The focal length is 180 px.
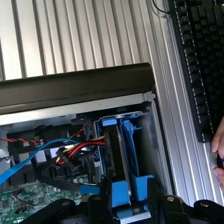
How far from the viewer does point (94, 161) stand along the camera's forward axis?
0.844ft

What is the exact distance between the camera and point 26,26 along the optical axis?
372 millimetres

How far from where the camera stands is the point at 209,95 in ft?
1.210

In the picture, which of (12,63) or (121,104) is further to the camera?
(12,63)

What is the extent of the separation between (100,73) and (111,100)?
0.033 m

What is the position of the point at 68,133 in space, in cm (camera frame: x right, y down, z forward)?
(-6.0, 3.0, 25.4)

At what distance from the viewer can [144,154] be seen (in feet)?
0.818

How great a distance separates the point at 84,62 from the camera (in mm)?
379

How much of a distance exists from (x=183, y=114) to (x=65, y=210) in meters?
0.358

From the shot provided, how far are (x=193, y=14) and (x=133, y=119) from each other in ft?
0.933

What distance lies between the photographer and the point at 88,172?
339 millimetres

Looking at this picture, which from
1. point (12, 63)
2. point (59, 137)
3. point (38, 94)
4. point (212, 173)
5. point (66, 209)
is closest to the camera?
point (66, 209)

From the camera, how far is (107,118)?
21.4cm

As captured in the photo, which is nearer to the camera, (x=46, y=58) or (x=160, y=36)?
(x=46, y=58)

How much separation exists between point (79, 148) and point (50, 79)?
81mm

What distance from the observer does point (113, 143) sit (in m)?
0.213

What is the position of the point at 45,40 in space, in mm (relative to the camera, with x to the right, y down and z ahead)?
(-135, -144, 374)

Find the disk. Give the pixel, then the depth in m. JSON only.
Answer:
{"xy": [121, 154], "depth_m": 0.213}
